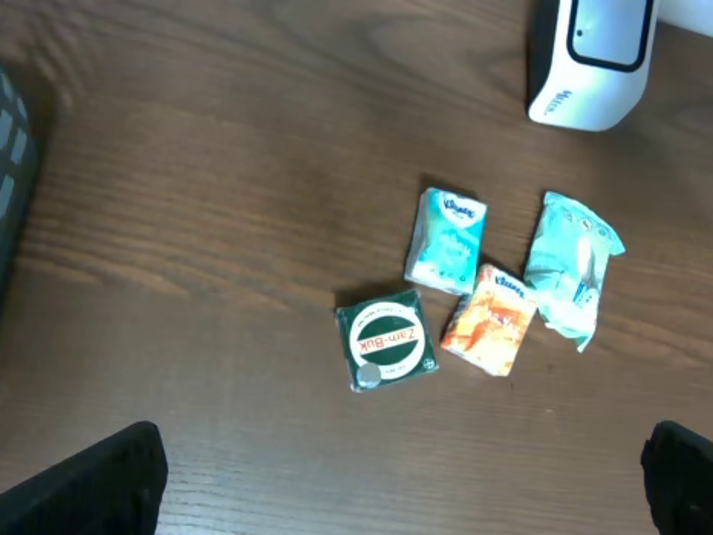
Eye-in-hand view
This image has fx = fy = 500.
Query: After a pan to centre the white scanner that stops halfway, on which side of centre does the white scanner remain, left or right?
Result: right
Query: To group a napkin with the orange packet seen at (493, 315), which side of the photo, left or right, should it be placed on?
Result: right
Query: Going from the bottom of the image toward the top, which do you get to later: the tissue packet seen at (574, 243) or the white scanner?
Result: the white scanner
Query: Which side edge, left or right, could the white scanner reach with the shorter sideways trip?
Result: right
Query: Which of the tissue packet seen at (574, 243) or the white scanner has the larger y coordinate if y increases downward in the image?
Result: the tissue packet
